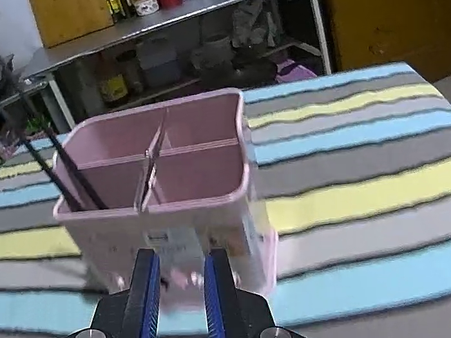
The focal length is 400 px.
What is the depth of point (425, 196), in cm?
30.8
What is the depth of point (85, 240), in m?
0.291
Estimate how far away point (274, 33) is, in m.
1.687
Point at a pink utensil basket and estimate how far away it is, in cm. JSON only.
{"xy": [200, 203], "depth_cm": 24.4}
